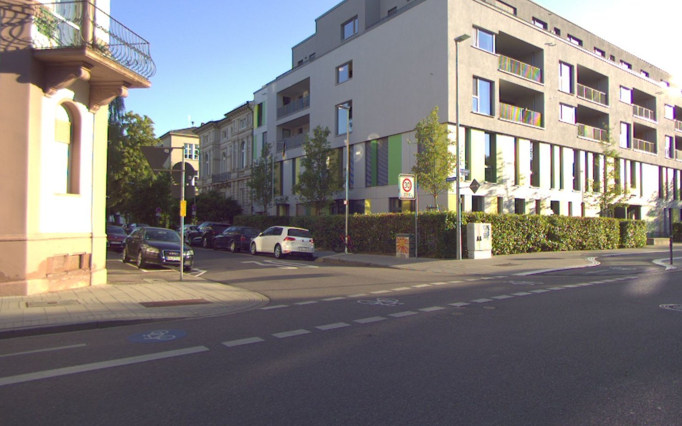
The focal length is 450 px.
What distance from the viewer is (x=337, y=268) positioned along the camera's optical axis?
13.5 meters

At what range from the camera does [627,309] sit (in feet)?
23.2

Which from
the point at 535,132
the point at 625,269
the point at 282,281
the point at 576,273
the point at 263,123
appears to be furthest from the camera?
the point at 263,123

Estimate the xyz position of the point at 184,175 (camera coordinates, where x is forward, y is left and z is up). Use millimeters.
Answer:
(12081, 4228, 965)

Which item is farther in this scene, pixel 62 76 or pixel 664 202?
pixel 664 202

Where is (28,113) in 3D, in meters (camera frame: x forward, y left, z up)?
(8.93, 6.25, 1.91)

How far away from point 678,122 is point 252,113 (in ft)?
142

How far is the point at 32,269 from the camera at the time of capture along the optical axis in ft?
29.3

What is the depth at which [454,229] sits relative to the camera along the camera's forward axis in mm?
17906

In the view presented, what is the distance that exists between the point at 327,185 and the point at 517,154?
40.3 ft

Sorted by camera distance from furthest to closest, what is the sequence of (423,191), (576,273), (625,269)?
(423,191) > (625,269) > (576,273)

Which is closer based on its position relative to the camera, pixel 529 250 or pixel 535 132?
pixel 529 250

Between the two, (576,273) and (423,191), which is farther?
(423,191)

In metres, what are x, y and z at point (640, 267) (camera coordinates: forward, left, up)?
(14.19, -9.49, -1.65)

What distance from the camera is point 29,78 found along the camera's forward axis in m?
8.97

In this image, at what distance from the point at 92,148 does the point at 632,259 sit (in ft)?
59.5

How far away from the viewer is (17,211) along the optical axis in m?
8.71

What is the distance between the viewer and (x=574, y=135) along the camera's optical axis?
32.6m

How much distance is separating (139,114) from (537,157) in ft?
189

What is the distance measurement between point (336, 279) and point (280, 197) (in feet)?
80.4

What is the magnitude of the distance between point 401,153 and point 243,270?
15985 mm

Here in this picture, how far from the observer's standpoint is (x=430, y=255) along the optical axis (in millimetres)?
17651

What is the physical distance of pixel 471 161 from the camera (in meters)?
25.7
